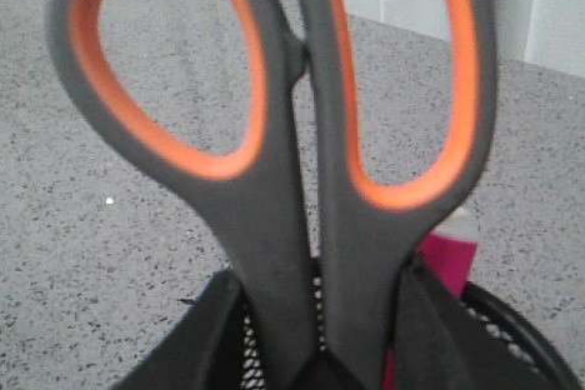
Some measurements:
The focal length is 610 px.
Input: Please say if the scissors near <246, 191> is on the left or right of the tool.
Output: It's left for the scissors near <246, 191>.
